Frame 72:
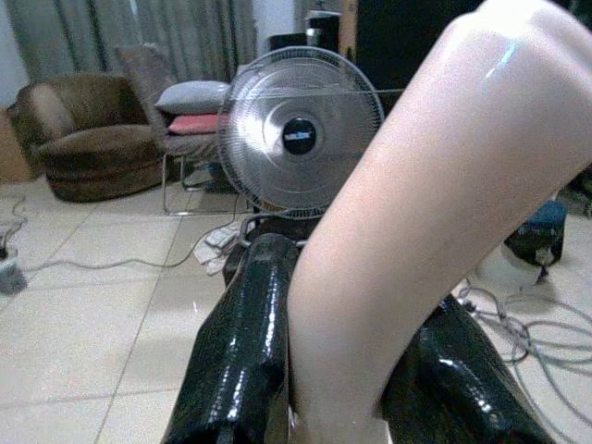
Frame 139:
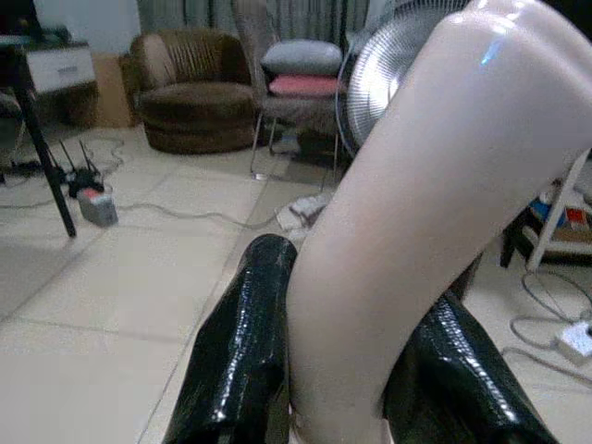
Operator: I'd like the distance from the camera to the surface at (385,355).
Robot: about 6.3 cm
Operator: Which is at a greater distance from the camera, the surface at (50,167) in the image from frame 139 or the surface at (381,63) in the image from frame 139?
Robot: the surface at (50,167) in the image from frame 139
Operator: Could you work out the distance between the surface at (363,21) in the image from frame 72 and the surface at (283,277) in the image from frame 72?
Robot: about 113.2 cm
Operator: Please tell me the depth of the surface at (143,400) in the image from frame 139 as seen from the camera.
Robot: about 81.3 cm
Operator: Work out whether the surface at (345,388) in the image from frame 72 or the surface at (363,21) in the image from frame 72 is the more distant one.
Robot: the surface at (363,21) in the image from frame 72
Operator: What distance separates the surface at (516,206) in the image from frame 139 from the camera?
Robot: about 6.0 cm
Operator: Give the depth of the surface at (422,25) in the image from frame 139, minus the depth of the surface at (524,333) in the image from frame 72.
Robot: -24.9 cm
